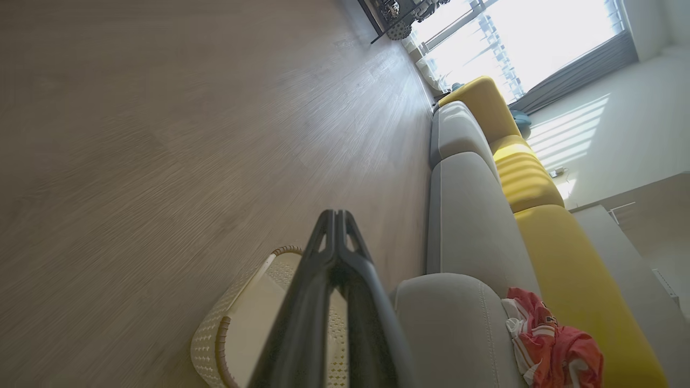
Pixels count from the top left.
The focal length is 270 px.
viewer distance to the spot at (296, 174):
798 millimetres.
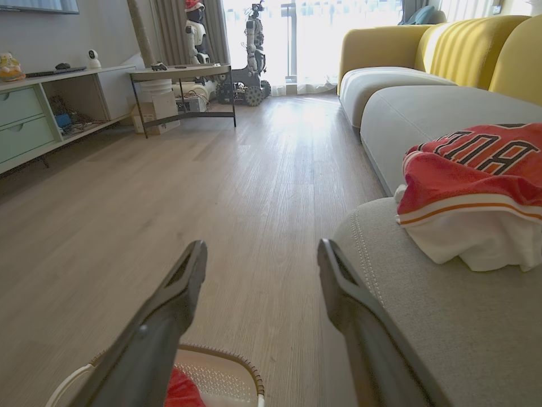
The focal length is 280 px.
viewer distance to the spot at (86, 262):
928 millimetres.
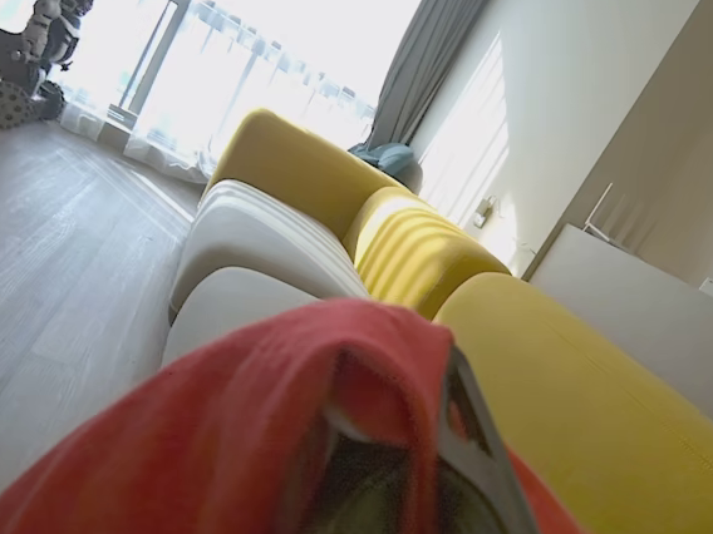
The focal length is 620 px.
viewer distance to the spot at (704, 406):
1199 millimetres.
